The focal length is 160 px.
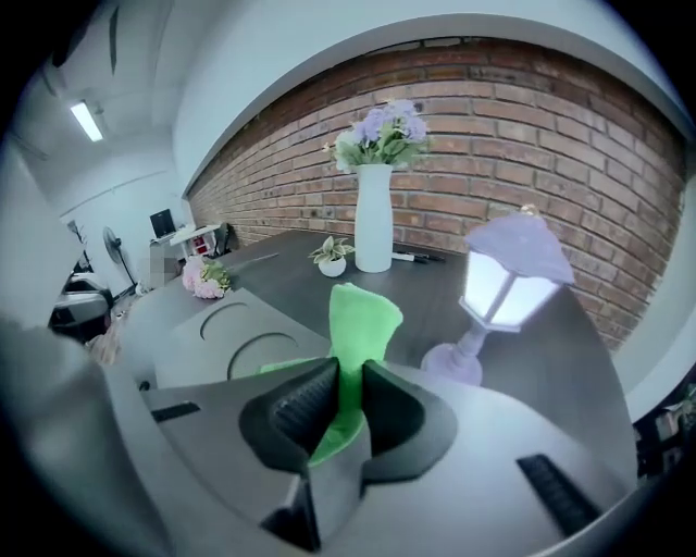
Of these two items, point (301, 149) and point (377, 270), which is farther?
point (301, 149)

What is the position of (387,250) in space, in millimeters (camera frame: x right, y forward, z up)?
(85, 374, 68)

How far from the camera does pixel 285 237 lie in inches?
28.82

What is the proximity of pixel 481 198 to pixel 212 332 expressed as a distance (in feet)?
2.153

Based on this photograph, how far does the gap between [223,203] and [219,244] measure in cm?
43.1

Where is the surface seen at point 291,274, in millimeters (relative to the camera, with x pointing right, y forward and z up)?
(-152, 407, 13)

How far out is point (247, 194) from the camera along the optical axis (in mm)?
991

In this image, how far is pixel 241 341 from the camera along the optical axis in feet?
0.548

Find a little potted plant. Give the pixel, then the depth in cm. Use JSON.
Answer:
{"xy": [328, 257], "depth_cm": 34.2}

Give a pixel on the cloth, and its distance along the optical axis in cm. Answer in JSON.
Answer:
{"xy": [362, 321], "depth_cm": 10.6}

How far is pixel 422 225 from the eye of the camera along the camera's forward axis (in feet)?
1.639

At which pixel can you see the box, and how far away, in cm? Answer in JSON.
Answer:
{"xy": [224, 336], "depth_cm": 17.2}

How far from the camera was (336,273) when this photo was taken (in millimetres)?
371

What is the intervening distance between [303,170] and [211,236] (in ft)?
5.703

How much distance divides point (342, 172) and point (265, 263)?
43.6 cm

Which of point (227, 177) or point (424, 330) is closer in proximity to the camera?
point (424, 330)

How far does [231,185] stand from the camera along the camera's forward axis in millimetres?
1085

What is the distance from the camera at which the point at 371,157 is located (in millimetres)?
261

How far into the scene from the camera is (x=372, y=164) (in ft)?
0.911

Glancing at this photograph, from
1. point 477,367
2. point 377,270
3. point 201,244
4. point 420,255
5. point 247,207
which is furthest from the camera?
point 201,244
